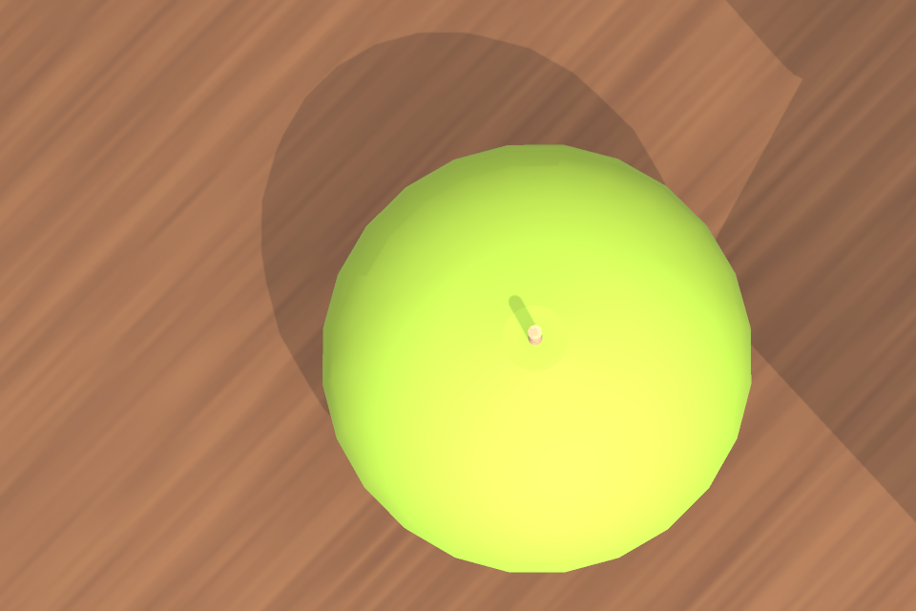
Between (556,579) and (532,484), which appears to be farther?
(556,579)

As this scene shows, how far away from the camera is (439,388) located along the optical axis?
0.50m

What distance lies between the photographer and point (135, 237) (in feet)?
1.90

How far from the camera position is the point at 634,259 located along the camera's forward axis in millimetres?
505

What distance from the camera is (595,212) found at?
1.664ft

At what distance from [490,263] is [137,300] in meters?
0.10

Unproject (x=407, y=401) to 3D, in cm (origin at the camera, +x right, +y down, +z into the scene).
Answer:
(-0.9, 1.7, 50.4)

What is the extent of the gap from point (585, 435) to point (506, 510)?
21 millimetres

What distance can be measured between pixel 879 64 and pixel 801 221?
0.04 meters

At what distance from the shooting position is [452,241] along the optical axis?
1.661ft

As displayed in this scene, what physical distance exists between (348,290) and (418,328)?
0.89 inches

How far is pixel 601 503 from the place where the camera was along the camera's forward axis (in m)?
0.51

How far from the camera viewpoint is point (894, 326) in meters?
0.57

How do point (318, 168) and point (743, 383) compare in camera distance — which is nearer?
point (743, 383)

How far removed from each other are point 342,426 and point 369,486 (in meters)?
0.01

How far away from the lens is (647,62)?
1.902ft

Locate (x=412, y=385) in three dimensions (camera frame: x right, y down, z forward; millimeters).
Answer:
(-8, 14, 503)

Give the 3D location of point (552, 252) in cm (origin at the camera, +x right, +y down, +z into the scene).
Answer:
(1.7, -1.0, 50.2)

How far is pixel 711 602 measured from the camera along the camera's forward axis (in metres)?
0.57

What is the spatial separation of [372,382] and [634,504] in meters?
0.05
